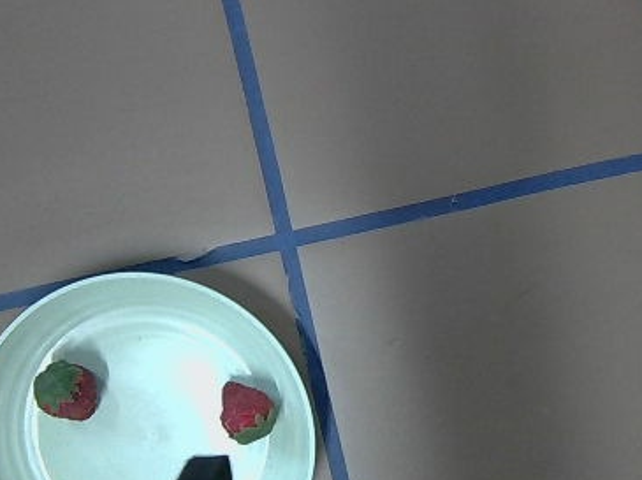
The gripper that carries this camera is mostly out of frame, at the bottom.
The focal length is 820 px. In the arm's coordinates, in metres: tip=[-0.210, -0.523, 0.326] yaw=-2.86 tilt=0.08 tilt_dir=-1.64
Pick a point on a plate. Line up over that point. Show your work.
Plate: at (145, 472)
Where the gripper would land: (438, 268)
Gap right in the image ≈ -0.177 m
Gap up in the image ≈ -0.118 m
Image right, in the arm's axes = (cos(yaw), sin(yaw)) = (cos(-2.86), sin(-2.86)) = (-0.961, -0.278)
Image up, in the arm's axes = (-sin(yaw), cos(yaw)) = (0.278, -0.961)
Move = gap right × image right + gap up × image up = -0.177 × (-0.961, -0.278) + (-0.118) × (0.278, -0.961) = (0.137, 0.163) m
Goal = tip + move = (-0.210, -0.523) + (0.137, 0.163) = (-0.073, -0.360) m
Length of the move = √(0.137² + 0.163²) = 0.213 m
Lined up before the move (within 0.02 m)? 0.213 ≥ 0.02, so no
